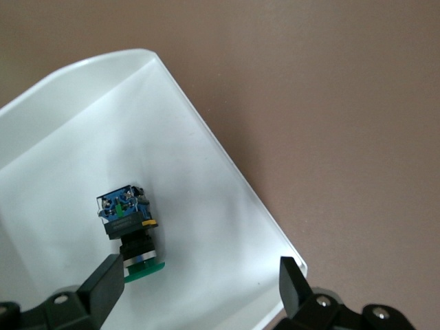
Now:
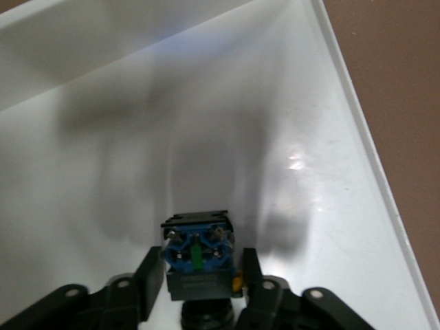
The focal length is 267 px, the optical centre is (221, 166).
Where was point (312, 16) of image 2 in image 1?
[165, 74]
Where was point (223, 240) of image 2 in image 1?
[131, 197]
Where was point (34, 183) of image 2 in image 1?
[31, 200]
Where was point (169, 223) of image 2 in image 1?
[101, 195]
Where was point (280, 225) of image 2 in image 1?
[173, 189]
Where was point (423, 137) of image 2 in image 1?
[279, 124]
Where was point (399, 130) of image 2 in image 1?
[262, 124]
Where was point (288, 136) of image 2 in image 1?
[167, 137]
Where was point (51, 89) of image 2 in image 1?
[36, 145]
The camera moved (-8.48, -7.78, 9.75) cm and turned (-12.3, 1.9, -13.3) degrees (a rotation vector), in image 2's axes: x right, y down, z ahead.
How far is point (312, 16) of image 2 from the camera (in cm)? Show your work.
Match in image 1: (165, 74)
Lens distortion: small
Without the rotation = (165, 74) rotated by (12.3, -1.9, 13.3) degrees = (182, -10)
Shift in x = 182 − 312 = -130 px
Pixels from centre = 182 − 221 = -39 px
Depth = (focal length × move right − pixels from centre × move ahead) / shift = (267 × (-8.48) − (-39) × 9.75) / (-130) = (-2264.16 − (-380.25)) / (-130) = -1883.91 / (-130) = 14.5 cm
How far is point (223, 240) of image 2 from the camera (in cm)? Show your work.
Match in image 1: (131, 197)
Lens distortion: small
Without the rotation = (131, 197) rotated by (12.3, -1.9, 13.3) degrees = (122, 117)
Shift in y = 117 − 240 = -123 px
Pixels from centre = 117 − 166 = -49 px
Depth = (focal length × move down − pixels from centre × move ahead) / shift = (267 × (-7.78) − (-49) × 9.75) / (-123) = (-2077.26 − (-477.75)) / (-123) = -1599.51 / (-123) = 13.0 cm
